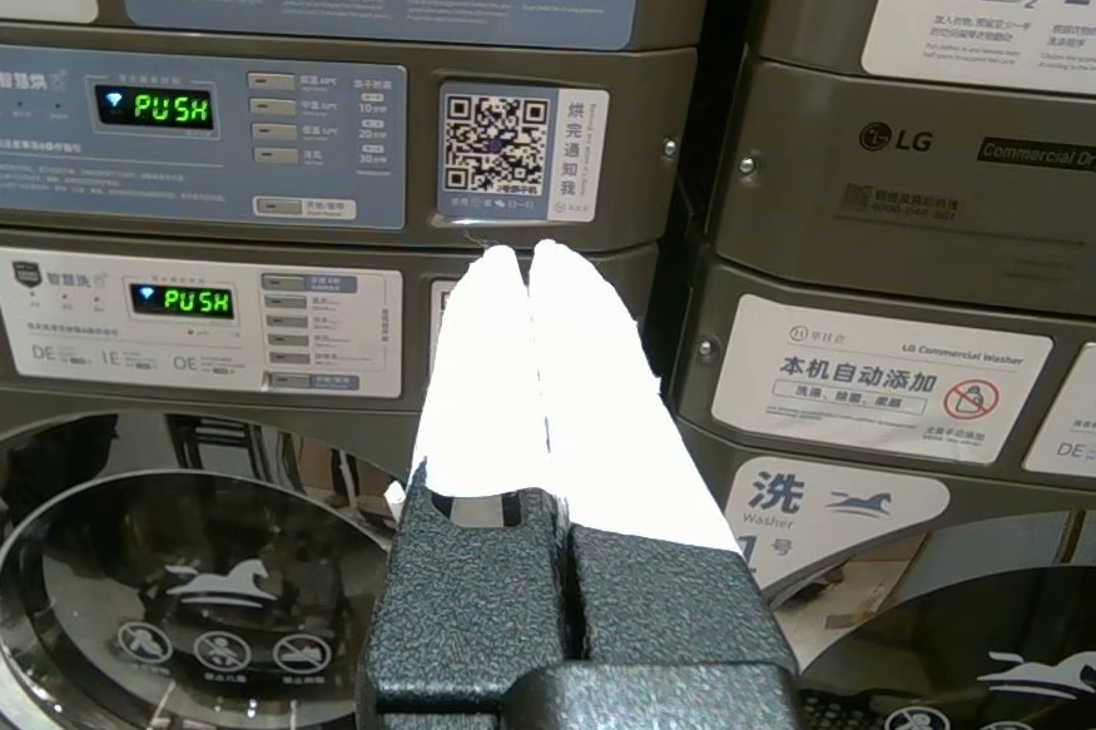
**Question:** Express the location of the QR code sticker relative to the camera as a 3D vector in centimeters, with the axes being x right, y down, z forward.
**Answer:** (2.6, -10.6, 48.7)

